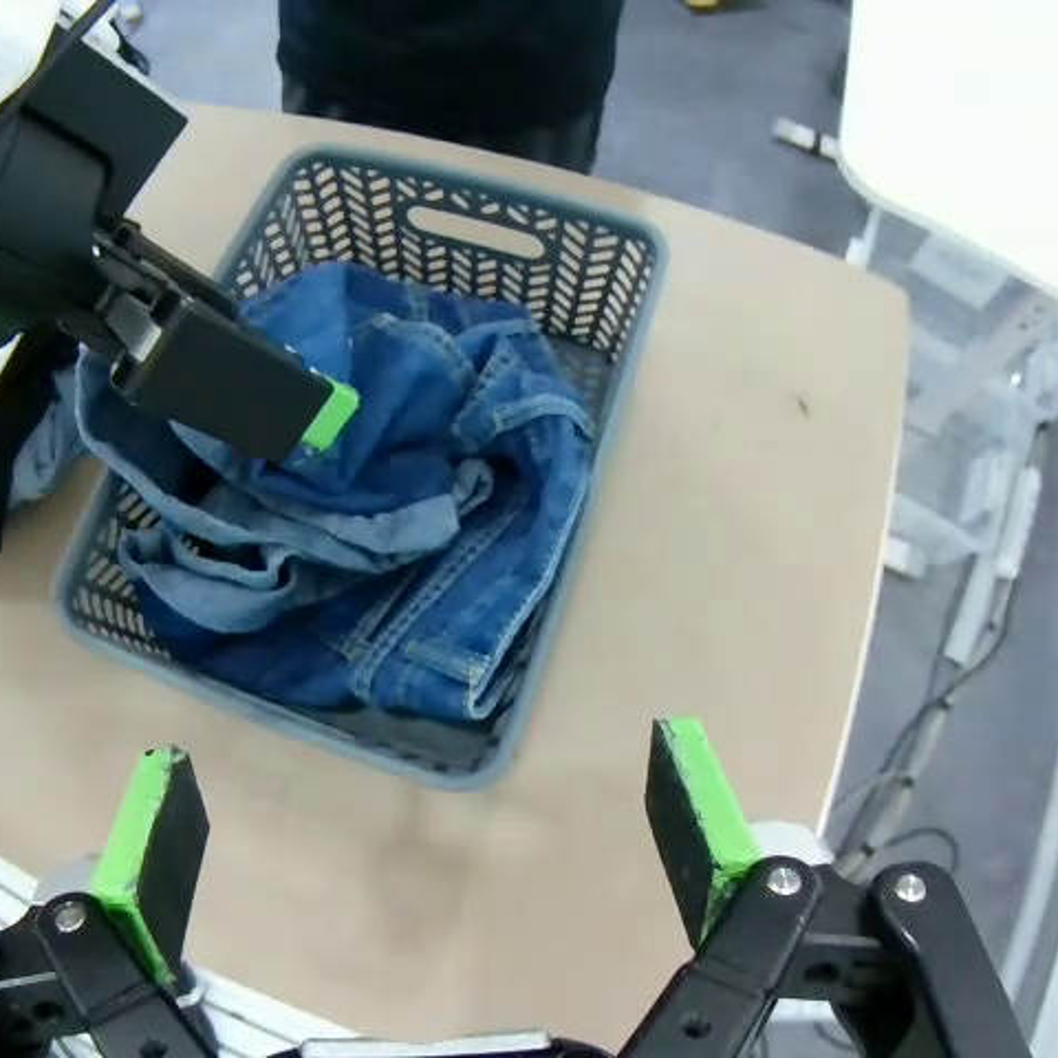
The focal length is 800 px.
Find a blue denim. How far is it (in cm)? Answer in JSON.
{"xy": [369, 571], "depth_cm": 41.2}
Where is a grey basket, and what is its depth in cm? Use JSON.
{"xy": [585, 270], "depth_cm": 44.1}
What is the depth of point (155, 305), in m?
0.205
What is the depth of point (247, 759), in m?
0.440
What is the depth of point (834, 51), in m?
1.826
